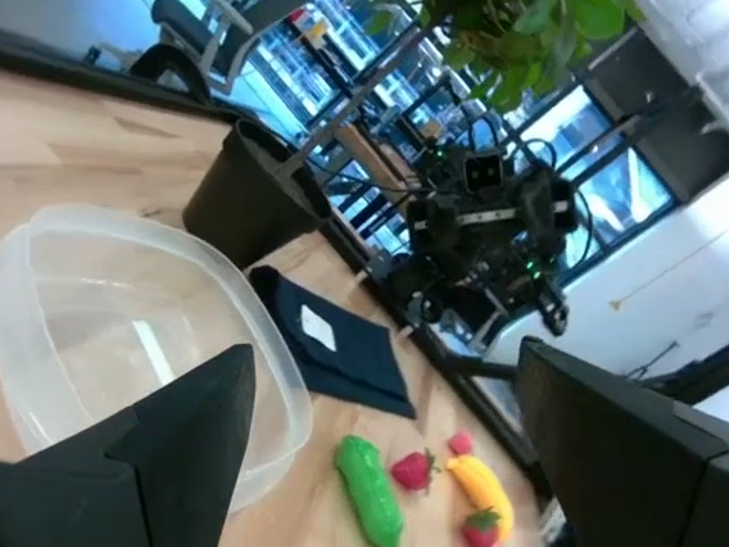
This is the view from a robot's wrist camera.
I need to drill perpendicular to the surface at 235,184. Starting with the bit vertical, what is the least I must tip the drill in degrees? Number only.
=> 77
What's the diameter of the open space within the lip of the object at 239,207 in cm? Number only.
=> 11.3
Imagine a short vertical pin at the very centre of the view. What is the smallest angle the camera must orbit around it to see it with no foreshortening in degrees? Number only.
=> 16
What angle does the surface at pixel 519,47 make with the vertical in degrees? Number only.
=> 57
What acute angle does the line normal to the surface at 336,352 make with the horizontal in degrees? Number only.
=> 89
